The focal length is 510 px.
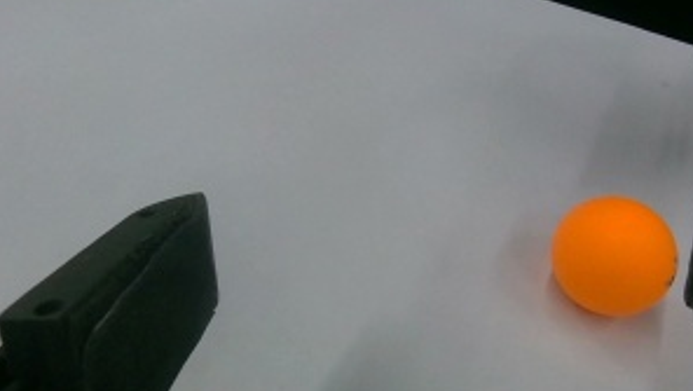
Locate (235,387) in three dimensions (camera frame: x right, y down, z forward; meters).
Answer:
(-0.031, 0.054, 0.148)

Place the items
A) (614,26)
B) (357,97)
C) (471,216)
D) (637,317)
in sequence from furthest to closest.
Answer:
1. (614,26)
2. (357,97)
3. (471,216)
4. (637,317)

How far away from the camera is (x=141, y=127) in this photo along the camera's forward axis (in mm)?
235

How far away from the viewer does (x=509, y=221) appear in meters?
0.205

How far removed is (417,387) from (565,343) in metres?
0.054

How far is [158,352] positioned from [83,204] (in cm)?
14.7

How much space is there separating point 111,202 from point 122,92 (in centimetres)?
7.8

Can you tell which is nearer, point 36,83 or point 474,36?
point 36,83

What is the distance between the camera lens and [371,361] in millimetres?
156

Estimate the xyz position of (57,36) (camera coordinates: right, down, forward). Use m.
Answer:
(-0.156, -0.087, 0.290)

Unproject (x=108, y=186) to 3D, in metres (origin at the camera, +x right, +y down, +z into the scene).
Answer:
(-0.091, -0.004, 0.206)

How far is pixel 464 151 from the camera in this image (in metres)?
0.238

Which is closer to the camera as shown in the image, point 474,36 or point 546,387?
point 546,387

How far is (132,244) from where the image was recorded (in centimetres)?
6.9

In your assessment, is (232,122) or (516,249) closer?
(516,249)

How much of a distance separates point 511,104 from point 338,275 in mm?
154

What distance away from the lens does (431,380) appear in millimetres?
152

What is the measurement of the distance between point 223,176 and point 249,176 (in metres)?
0.010

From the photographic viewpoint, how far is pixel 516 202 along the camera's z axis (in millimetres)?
213

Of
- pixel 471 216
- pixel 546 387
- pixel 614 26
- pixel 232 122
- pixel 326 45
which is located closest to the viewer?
pixel 546 387

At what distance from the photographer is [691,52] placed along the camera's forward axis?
349 millimetres

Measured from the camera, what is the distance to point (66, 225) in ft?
0.623

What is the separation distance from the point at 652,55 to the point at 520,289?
0.260m
